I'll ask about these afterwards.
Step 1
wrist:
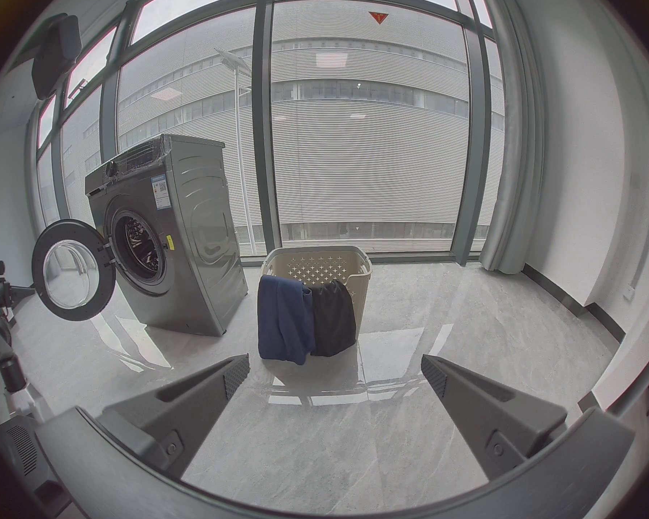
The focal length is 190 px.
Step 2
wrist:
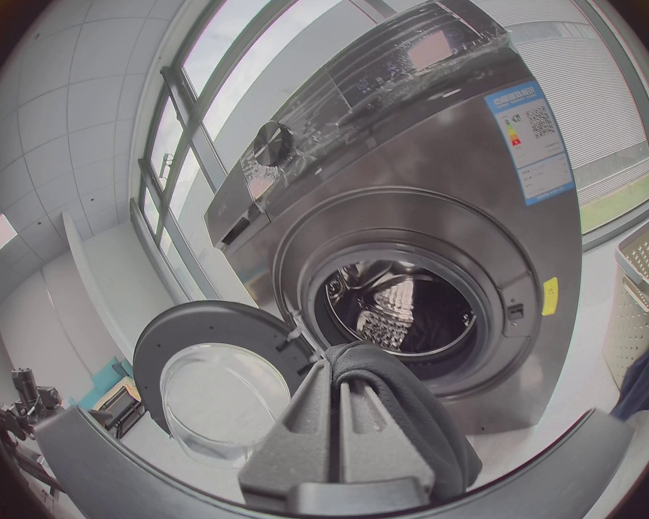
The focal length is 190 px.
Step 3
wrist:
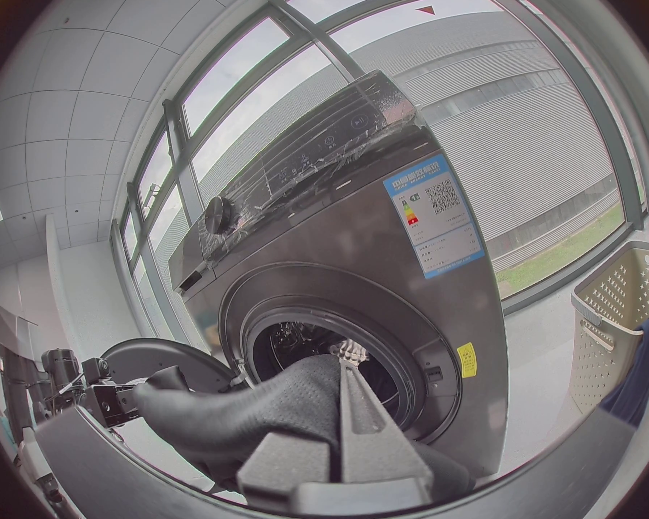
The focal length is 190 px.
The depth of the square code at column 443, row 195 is 156 millimeters.
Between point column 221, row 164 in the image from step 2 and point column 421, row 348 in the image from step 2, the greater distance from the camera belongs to point column 221, row 164 in the image from step 2.
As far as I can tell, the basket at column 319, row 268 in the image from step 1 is 839 millimeters from the camera.
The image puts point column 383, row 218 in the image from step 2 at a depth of 214 millimeters.
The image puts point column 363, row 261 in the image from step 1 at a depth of 718 millimeters.
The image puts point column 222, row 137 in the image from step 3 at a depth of 1228 millimeters.
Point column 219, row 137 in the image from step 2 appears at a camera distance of 1239 millimeters.
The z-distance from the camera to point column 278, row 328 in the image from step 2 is 367 millimeters.
